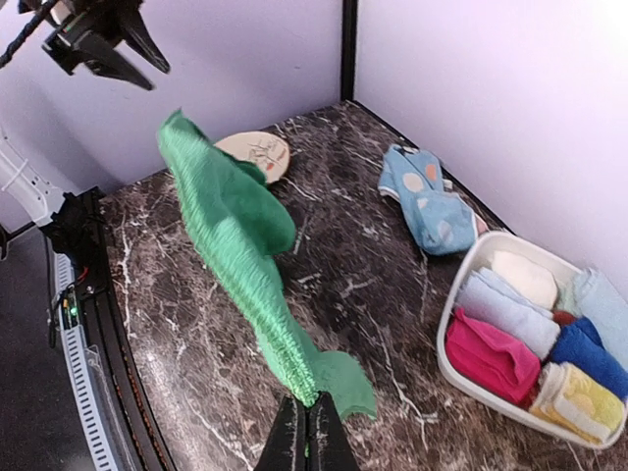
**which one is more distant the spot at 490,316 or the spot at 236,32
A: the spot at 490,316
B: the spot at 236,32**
B

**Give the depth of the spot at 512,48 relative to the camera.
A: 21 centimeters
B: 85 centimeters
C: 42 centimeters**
C

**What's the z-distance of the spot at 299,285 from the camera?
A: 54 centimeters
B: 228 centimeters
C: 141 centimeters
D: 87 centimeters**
A

